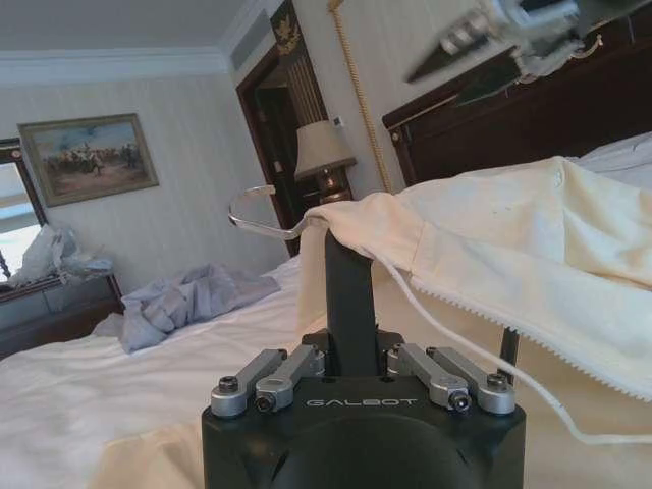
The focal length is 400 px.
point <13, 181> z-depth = 2.7 m.
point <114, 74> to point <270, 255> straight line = 1.9 m.
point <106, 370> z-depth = 0.8 m.
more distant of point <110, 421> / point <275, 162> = Point <275, 162>.
